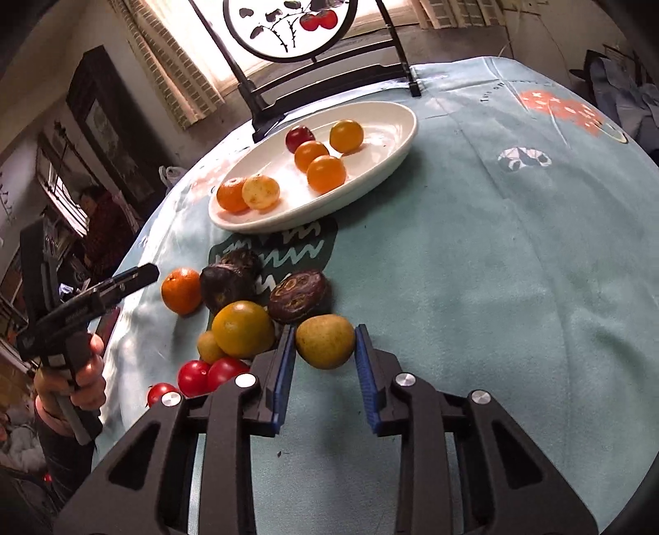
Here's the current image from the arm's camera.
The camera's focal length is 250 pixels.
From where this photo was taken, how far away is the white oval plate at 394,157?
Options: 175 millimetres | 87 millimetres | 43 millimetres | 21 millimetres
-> 175 millimetres
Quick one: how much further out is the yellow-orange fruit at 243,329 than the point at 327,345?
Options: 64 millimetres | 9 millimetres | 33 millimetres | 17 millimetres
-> 33 millimetres
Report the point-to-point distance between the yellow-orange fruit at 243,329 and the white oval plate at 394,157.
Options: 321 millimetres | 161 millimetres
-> 161 millimetres
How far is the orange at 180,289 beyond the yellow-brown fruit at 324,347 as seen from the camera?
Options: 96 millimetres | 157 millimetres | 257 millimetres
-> 96 millimetres
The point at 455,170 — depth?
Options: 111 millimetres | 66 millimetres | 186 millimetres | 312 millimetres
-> 186 millimetres
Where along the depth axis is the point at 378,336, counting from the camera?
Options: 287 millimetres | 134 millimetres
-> 134 millimetres
